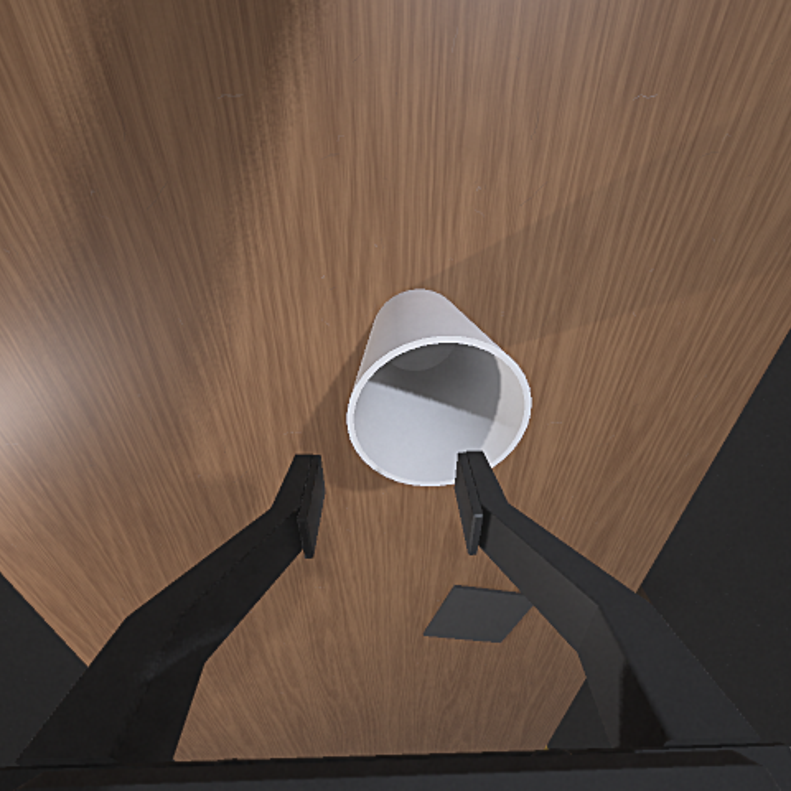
With respect to the gripper tips, the lateral displacement of the tile is 10.2 cm right.
For the jaws to reach pixel (533,243), they need to travel 8.7 cm right, 3.4 cm up and 16.1 cm forward.
The gripper's remaining advance to be level with the tile is 17.2 cm.
The TCP must translate sideways to align with the cup, by 3.0 cm right.
In camera coordinates, the cup has a depth of 25.3 cm.
In this camera frame, the fingers aim at the tile once they move down.
